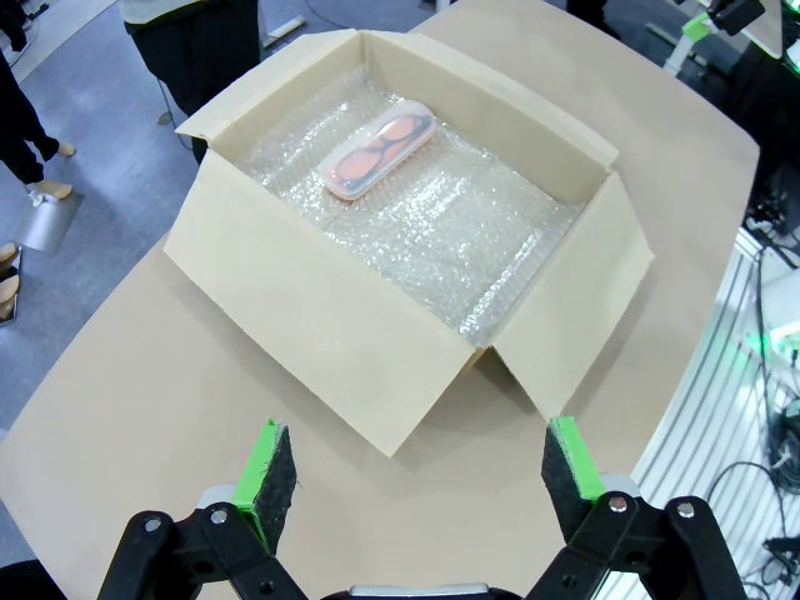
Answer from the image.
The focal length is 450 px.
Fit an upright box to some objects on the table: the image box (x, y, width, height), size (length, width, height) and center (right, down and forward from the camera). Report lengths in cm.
1. open cardboard box: [165, 31, 487, 425]; [51.6, 42.3, 10.5]; [0.4, -11.1, 46.9] cm

